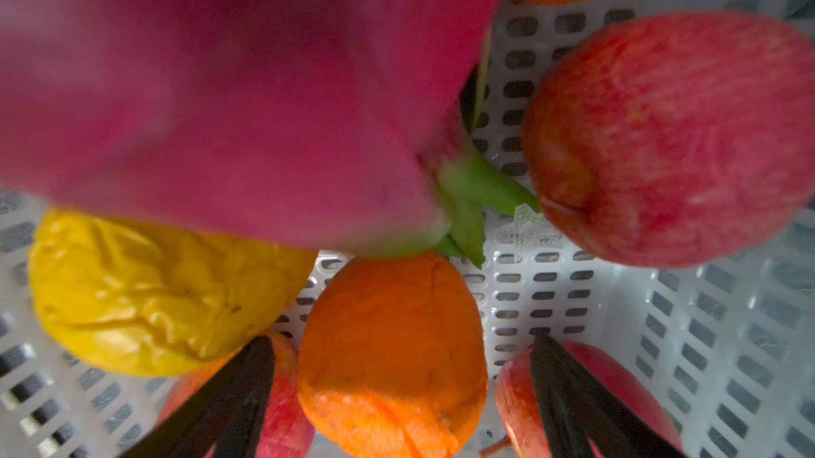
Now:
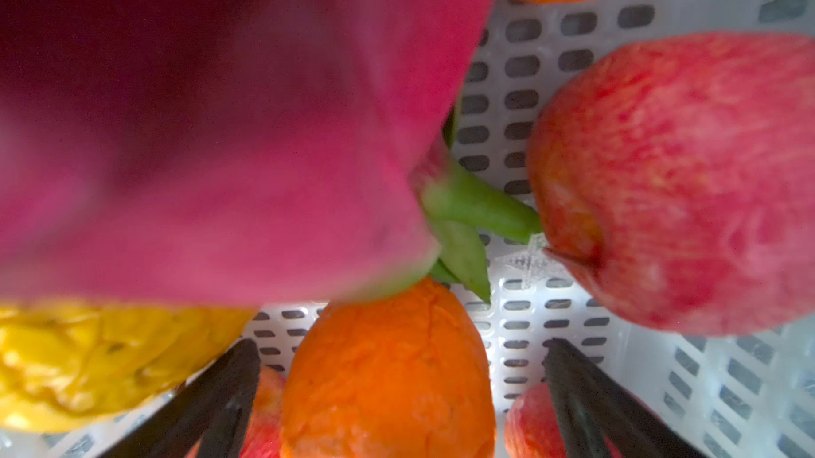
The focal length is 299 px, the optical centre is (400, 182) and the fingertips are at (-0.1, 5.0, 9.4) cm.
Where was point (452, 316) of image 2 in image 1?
[452, 280]
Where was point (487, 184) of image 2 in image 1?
[490, 164]
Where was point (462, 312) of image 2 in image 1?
[460, 280]
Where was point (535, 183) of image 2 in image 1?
[529, 153]
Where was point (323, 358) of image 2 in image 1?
[339, 311]
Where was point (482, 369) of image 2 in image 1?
[477, 326]
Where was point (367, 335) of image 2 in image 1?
[378, 291]
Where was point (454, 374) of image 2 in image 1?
[453, 325]
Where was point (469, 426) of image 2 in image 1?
[465, 369]
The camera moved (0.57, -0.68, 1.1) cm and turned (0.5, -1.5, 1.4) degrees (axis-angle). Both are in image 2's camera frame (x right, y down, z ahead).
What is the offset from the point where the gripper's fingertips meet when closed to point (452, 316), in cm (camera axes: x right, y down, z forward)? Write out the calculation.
Same point in image 1: (452, 280)
Lens distortion: small
Corrected for the turn = (452, 280) rotated by (-0.5, 1.5, -1.4) degrees = (463, 282)
Parallax in y = 282 - 316 = -34 px
Pixels from centre = 282 - 182 = 100 px
Depth = (focal length × move down - pixels from centre × move ahead) / parallax = (299 × (-0.68) - 100 × 1.1) / (-34) = (-203.32 - 110) / (-34) = -313.32 / (-34) = 9.2 cm
Right of the camera ≈ 1.6 cm
Down from the camera ≈ 3.9 cm
From the fingertips = (right, down, depth) - fingertips = (1.6, 3.9, 9.2) - (-0.1, 5.0, 9.4) = (1.7, -1.1, -0.2) cm
Between the fingers? maybe
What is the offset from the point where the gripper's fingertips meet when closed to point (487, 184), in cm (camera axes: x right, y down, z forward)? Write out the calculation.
Same point in image 1: (490, 164)
Lens distortion: small, but non-square pixels can throw off triangulation
Estimated depth ≈ 9.5 cm
Right of the camera = (x - centre x) × depth / focal length = (487 - 400) × 9.5 / 299 = 2.8 cm
Down from the camera = (y - centre y) × depth / focal length = (184 - 182) × 9.5 / 299 = 0.1 cm
From the fingertips = (right, down, depth) - fingertips = (2.8, 0.1, 9.5) - (-0.1, 5.0, 9.4) = (2.9, -4.9, 0.1) cm
Between the fingers? no
